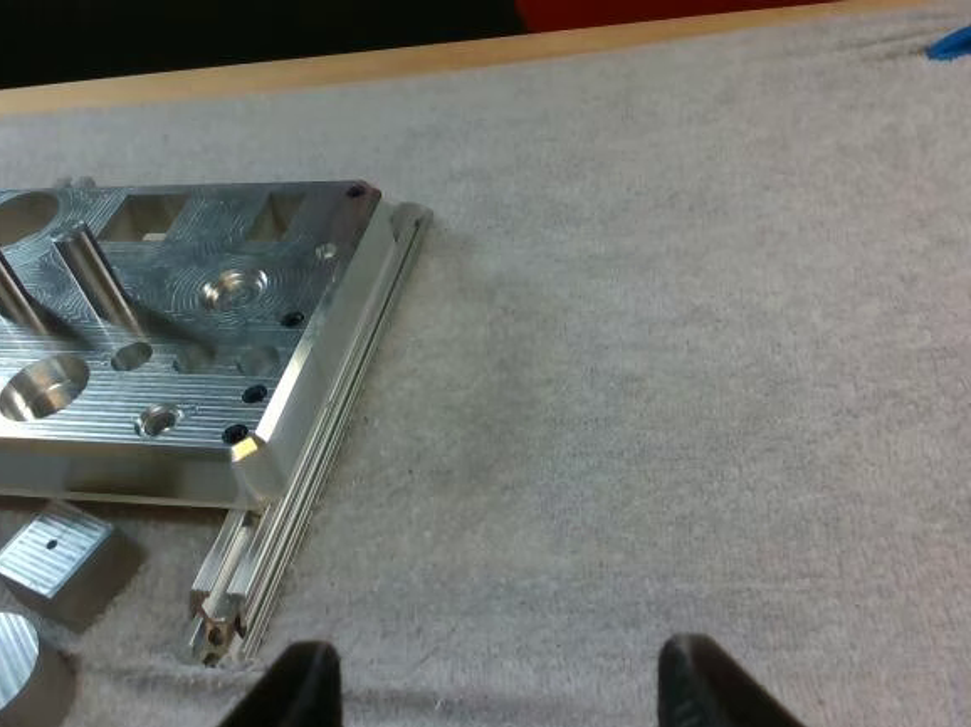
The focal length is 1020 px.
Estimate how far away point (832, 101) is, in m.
0.58
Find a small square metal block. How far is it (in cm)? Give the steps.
Position in the image: (66, 563)
Edges: (27, 605), (105, 521)
Apparent size = √((105 - 27)² + (605 - 521)²) = 115 px
Actual size ≈ 4.6 cm
Depth = focal length · actual size / apparent size = 1020 · 4.6 / 115 = 40.8 cm
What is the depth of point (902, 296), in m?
0.46
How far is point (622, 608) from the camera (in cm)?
38.1
